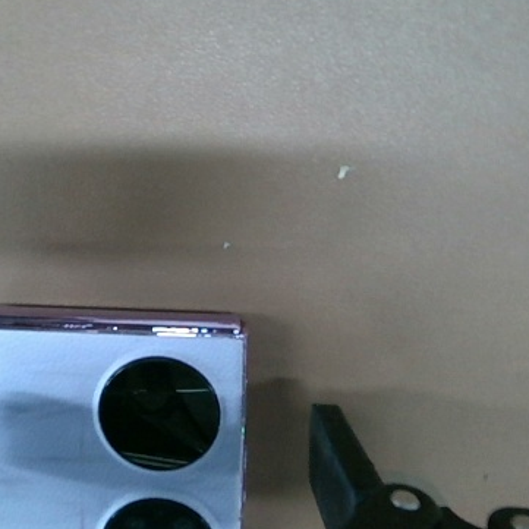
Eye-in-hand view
the lilac phone at (110, 422) separation from fingertips:
1.6 centimetres
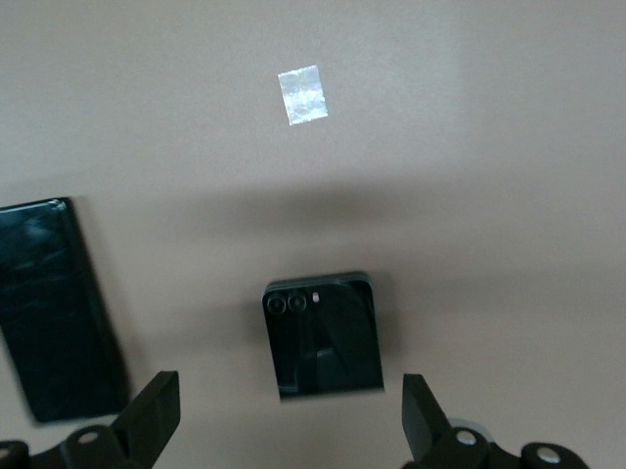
the slab phone at (57, 305) separation from fingertips:
18.7 centimetres
